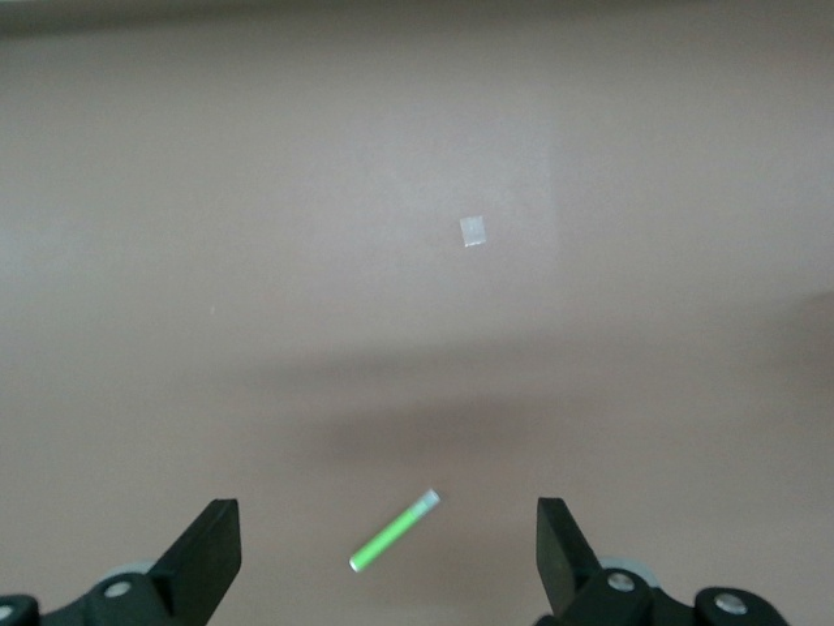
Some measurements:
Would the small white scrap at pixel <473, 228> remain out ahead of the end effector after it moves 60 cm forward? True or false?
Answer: False
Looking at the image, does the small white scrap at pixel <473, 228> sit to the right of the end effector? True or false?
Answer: True
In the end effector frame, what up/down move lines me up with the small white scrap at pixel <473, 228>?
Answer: 12.6 cm up
